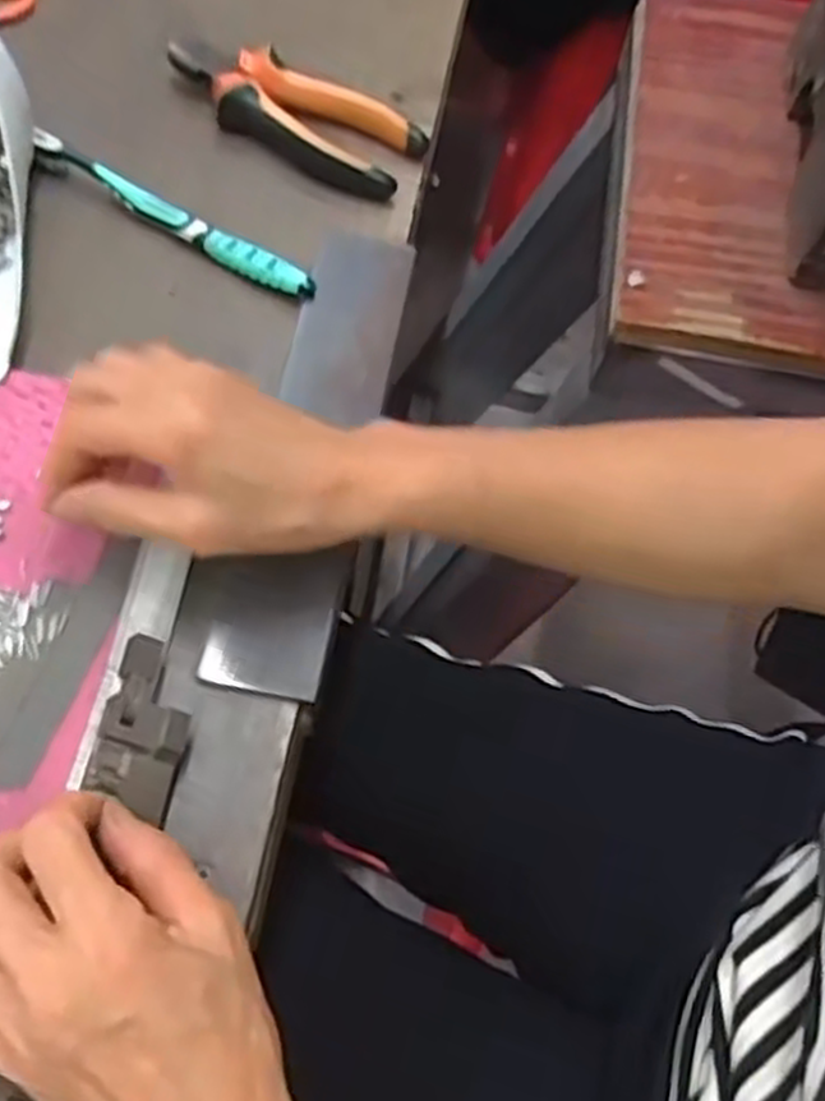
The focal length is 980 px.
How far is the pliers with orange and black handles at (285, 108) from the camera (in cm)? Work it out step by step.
Edge pixels: (168, 43), (416, 158)
True size across the view: about 15.1 cm
Size in the image = sqrt((416 - 168)^2 + (158 - 43)^2) = 273 px
Distance = focal length * true size / size in the image = 980 * 15.1 / 273 = 54.2 cm
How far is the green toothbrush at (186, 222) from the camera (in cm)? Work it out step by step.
Edge pixels: (33, 146), (313, 295)
True size across the view: about 16.5 cm
Size in the image = sqrt((313 - 33)^2 + (295 - 146)^2) = 317 px
Distance = focal length * true size / size in the image = 980 * 16.5 / 317 = 51.0 cm
